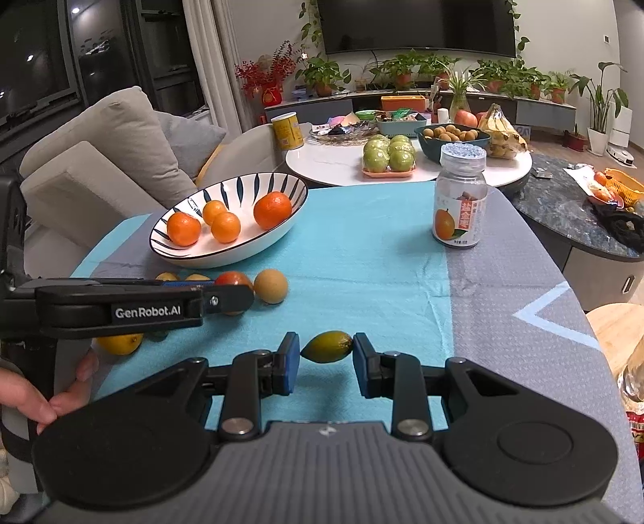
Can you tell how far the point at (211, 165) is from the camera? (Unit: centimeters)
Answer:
About 72.1 centimeters from the camera.
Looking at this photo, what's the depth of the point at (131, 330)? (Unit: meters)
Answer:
Its depth is about 0.108 meters.
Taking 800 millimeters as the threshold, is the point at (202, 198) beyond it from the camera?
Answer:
No.
